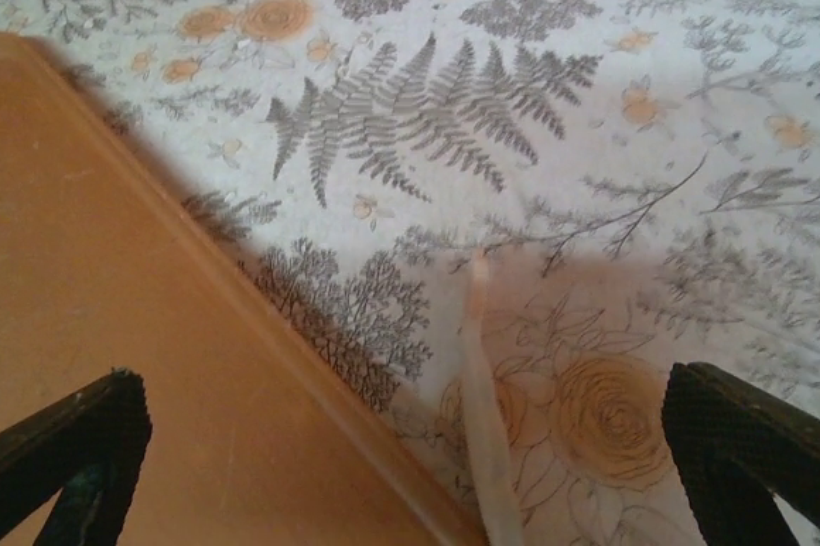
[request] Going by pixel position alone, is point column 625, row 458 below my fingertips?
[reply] yes
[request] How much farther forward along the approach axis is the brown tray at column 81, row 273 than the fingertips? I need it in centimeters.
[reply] 10.9
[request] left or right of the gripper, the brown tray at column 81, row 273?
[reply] left
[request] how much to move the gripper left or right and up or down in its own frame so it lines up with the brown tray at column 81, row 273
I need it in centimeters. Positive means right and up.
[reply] -12.6, -4.6
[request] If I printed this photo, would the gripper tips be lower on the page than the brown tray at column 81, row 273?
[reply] yes
